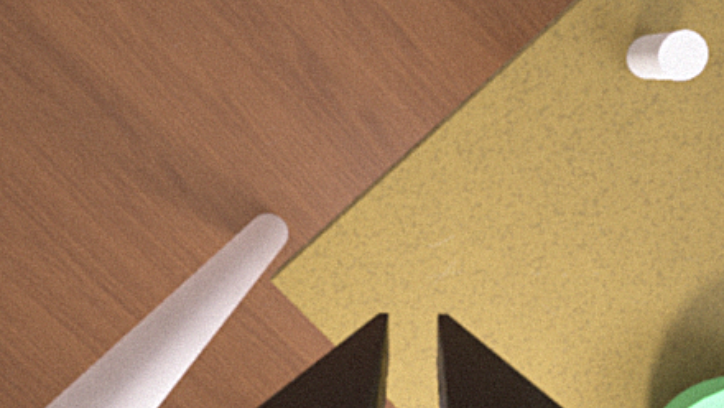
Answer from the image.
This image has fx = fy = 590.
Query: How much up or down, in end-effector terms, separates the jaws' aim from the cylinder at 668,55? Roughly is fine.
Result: 3 inches up
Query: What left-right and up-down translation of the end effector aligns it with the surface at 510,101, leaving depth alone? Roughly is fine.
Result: 3 inches to the right, 2 inches up
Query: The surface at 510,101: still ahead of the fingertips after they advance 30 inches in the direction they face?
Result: no
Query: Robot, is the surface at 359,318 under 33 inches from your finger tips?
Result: yes
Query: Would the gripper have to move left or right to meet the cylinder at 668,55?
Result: right
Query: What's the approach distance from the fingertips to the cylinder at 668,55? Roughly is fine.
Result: 11 inches
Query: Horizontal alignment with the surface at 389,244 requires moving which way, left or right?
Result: left
